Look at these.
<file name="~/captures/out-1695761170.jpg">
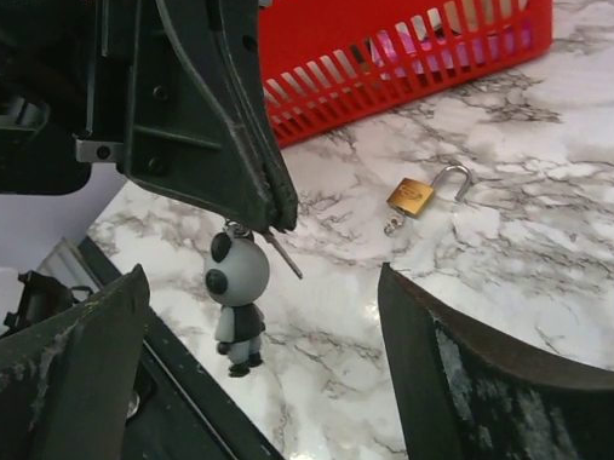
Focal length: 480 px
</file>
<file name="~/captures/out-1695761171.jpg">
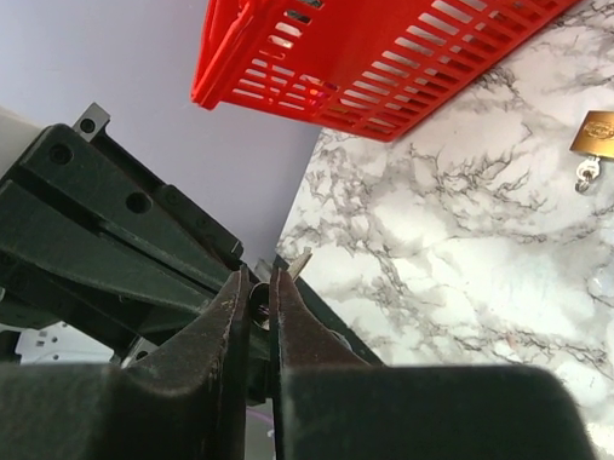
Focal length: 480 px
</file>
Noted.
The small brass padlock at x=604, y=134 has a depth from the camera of 0.335 meters.
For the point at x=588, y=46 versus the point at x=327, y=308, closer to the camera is the point at x=588, y=46.
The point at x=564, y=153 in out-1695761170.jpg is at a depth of 0.413 meters.
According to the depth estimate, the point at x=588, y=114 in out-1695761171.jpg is 0.351 meters from the camera.
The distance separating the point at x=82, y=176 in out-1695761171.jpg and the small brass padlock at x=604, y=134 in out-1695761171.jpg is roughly 0.336 meters.
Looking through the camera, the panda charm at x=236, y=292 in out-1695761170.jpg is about 0.176 meters away.
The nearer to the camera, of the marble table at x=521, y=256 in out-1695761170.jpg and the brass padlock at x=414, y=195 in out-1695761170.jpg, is the marble table.
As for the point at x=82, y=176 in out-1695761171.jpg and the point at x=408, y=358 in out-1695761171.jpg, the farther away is the point at x=408, y=358 in out-1695761171.jpg.
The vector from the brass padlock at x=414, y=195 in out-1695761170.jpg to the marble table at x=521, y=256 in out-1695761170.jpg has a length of 0.110 meters.
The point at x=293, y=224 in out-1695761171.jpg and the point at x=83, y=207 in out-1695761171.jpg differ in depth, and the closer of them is the point at x=83, y=207 in out-1695761171.jpg.
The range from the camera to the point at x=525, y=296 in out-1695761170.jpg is 0.368 meters.
